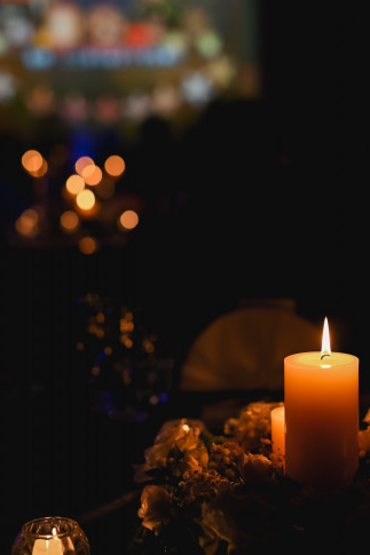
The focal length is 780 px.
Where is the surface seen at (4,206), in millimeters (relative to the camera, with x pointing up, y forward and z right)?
(504, 5554, -1284)

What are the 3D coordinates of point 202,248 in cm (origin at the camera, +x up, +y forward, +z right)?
(9, 247, 5)

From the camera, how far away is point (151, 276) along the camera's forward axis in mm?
2463

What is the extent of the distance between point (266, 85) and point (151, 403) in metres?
4.89

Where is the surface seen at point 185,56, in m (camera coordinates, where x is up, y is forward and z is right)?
(1.67, 5.93, 0.00)

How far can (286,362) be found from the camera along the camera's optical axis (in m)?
0.67

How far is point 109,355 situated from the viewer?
128cm

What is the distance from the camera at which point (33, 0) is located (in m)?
5.75

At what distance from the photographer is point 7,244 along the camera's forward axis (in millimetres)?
3365

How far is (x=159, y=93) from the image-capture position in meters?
6.06

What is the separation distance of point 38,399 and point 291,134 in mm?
1664

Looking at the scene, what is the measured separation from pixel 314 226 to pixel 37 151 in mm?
3472

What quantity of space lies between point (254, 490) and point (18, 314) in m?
2.40

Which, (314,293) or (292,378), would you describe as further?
(314,293)

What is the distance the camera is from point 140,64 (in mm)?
5955

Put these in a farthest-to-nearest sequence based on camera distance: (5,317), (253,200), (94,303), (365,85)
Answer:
(365,85) → (5,317) → (253,200) → (94,303)

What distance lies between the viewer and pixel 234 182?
2.54 m

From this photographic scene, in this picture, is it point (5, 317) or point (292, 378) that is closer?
point (292, 378)

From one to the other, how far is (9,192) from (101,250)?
2.51 meters

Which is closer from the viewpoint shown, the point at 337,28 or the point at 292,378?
the point at 292,378

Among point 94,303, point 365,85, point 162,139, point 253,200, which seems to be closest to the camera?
point 94,303

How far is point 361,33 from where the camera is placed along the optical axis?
5.32 m

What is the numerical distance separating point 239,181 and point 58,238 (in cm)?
179
